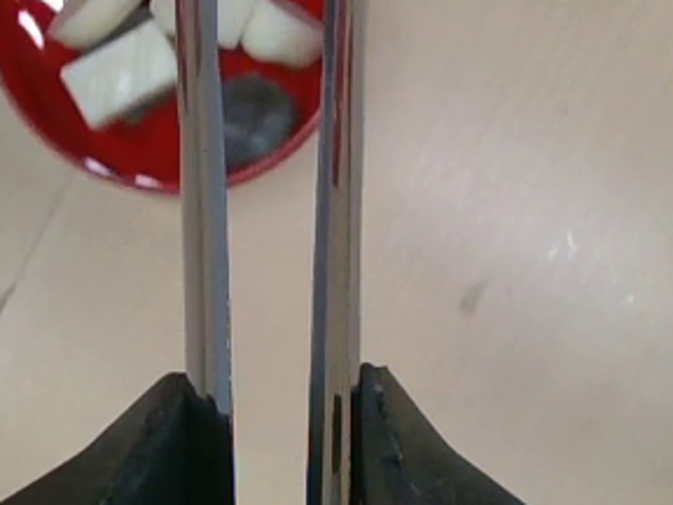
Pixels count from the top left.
Compute the depth of the spot at pixel (234,94) in camera coordinates. Measure in m. Number only.
0.285
What's the camera's distance to the spot at pixel (255,192) in m? Number only.
0.306
Can you see whether the spot at pixel (438,365) or the spot at pixel (66,146) is farther from the camera?
spot at pixel (438,365)
What's the camera depth reading for the spot at pixel (8,143) in m? Number only.
0.299
what's the real distance the spot at pixel (234,94) to the spot at pixel (412,185)
Measure in m. Number only.
0.067
How far does the spot at pixel (171,197) lie from the point of view of this shot in m? Number only.
0.304
